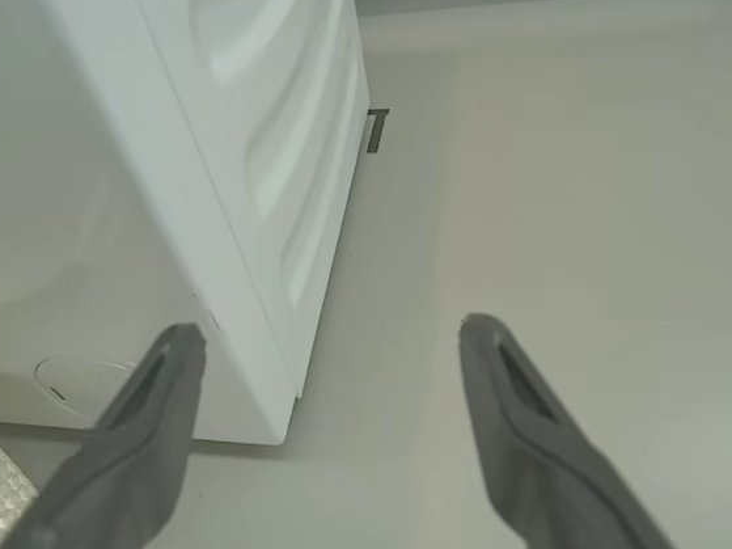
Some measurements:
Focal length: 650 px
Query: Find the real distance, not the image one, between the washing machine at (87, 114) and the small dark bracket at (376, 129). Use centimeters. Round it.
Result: Approximately 52 cm.
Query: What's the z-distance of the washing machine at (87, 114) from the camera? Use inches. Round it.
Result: Approximately 10 in.
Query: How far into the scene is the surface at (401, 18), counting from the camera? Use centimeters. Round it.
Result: Approximately 89 cm.
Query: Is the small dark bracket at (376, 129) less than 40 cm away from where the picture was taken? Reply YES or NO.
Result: NO.
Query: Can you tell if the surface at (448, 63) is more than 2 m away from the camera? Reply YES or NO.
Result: NO.
